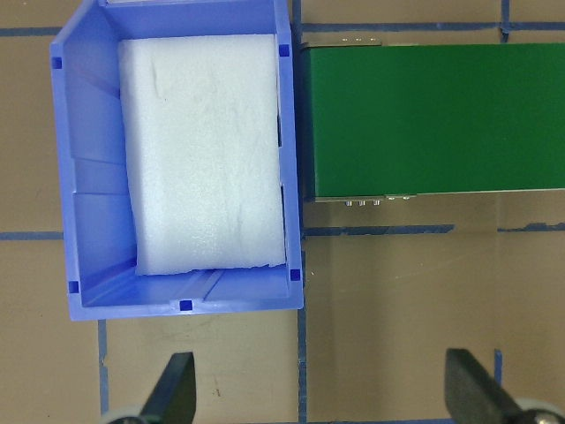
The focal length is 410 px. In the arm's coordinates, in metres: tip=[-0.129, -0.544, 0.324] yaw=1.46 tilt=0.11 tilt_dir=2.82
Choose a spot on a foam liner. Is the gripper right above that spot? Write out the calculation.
Foam liner: at (203, 150)
Where the gripper would land: (296, 280)
Error right in the picture ≈ -0.096 m
Error up in the picture ≈ 0.128 m
Picture right, in the arm's axes = (cos(yaw), sin(yaw)) = (cos(1.46), sin(1.46)) = (0.111, 0.994)
Picture up, in the arm's axes = (-sin(yaw), cos(yaw)) = (-0.994, 0.111)
Move = error right · picture right + error up · picture up = -0.096 · (0.111, 0.994) + 0.128 · (-0.994, 0.111) = (-0.138, -0.081) m
Target = tip + move = (-0.129, -0.544) + (-0.138, -0.081) = (-0.267, -0.625) m
Length of the move = √((-0.138)² + (-0.081)²) = 0.160 m
Lined up (within 0.02 m)? 0.160 ≥ 0.02, so no
